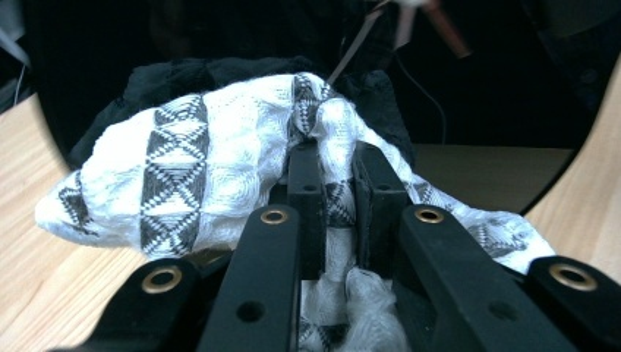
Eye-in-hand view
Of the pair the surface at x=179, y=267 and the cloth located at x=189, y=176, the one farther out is the cloth located at x=189, y=176.
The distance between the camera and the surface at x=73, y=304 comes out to 20.5cm.
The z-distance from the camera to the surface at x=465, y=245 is 6.5cm.
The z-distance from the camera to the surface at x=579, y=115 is 23.5cm.
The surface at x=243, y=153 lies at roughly 9.6cm from the camera.
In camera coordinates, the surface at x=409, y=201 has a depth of 8.4cm.
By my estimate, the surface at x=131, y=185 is 8.8cm from the camera.
